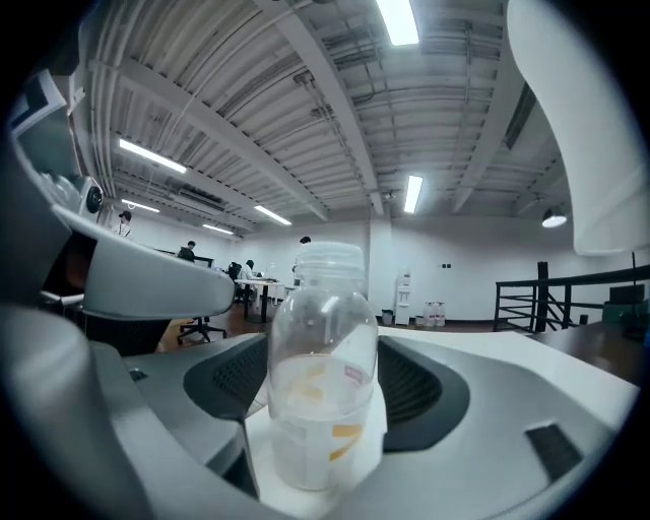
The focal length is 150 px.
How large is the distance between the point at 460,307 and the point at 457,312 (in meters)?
0.13

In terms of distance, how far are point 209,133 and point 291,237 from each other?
3553mm

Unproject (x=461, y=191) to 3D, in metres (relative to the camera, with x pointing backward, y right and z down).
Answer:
(-2.335, 2.776, -1.368)

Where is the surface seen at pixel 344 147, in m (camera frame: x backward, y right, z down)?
(-2.053, 0.315, -1.718)

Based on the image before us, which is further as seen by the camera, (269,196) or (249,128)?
(269,196)

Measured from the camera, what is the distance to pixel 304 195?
3.28 metres

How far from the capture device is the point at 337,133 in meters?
1.80

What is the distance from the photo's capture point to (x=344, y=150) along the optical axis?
83.39 inches

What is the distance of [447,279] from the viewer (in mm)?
2851

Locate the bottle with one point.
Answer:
(322, 377)

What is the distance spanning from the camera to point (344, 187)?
3.18m

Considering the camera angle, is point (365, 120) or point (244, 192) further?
point (244, 192)

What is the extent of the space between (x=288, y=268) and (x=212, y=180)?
3.15m

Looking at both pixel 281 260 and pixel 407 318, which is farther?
pixel 281 260

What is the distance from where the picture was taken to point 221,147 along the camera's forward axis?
196.9 cm

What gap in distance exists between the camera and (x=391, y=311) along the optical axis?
3.06 metres

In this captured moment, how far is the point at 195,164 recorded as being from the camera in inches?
88.06

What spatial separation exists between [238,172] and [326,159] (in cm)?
184.3
